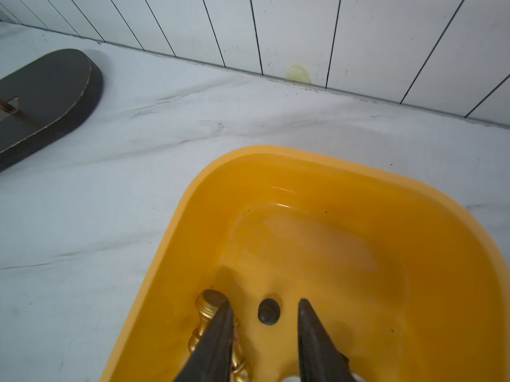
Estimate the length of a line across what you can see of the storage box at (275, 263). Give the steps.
True span: about 17.1 cm
Edge pixels: (151, 263), (505, 263)
Span in the image = 505 - 151 = 354 px
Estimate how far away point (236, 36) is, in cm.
22.5
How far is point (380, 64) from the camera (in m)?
0.19
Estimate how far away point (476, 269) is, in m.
0.10
